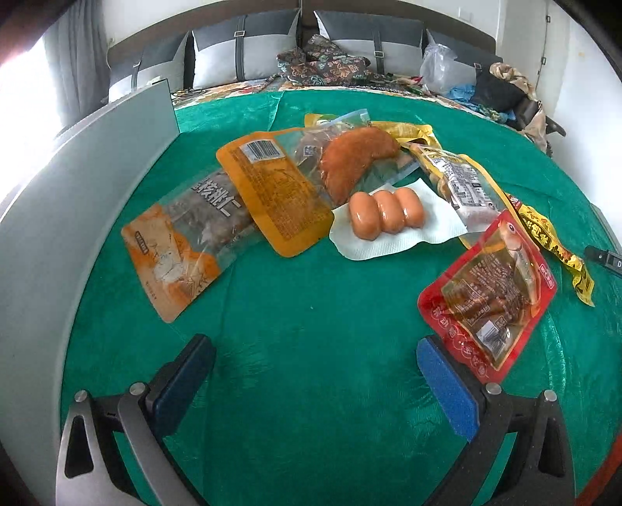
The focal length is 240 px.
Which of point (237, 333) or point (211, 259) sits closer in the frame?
point (237, 333)

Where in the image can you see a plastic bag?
(439, 65)

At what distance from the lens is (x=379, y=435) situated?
0.08 metres

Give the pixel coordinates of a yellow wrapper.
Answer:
(552, 241)

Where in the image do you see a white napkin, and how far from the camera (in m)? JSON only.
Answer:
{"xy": [435, 222], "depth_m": 0.143}

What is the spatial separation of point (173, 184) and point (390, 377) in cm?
24.3

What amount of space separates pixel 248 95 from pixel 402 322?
51.9 centimetres

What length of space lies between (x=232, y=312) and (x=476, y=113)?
1.25m

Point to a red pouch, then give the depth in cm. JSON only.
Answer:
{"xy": [490, 295], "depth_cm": 10.1}

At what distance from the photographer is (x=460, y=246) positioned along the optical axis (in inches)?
5.84

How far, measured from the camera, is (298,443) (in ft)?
0.27

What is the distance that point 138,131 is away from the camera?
188 mm

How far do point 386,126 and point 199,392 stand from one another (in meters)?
0.29

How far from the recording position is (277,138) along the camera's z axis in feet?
0.52

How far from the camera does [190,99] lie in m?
0.73

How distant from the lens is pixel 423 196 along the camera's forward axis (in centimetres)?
15.6

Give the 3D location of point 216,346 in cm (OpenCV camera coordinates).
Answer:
(-4.9, 4.0, 11.0)

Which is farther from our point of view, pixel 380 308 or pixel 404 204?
pixel 404 204

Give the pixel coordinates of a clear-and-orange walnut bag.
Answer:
(186, 241)

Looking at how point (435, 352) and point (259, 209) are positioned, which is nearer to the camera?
point (435, 352)

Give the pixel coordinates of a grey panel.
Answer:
(77, 187)

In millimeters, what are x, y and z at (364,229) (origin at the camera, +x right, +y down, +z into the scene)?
(31, -23, 142)

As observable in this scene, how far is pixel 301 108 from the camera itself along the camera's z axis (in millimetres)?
321
